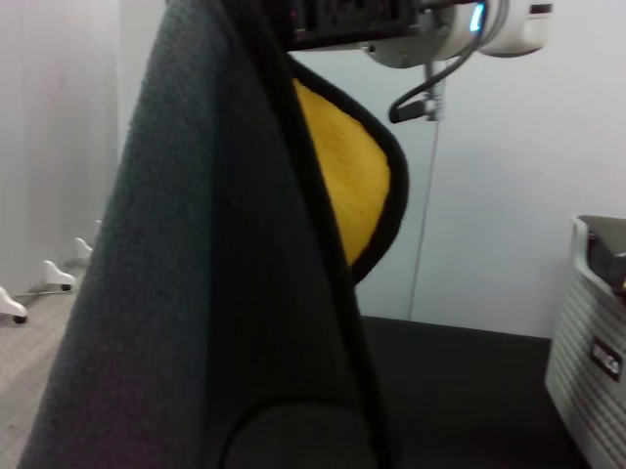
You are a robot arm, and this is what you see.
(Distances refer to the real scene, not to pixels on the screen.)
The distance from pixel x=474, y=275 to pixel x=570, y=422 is 0.25 m.
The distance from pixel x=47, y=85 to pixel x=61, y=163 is 0.33 m.
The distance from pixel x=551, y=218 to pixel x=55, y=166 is 2.27 m.
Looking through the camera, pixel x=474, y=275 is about 0.77 m away.
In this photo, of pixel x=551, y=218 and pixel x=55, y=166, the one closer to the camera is pixel x=551, y=218.
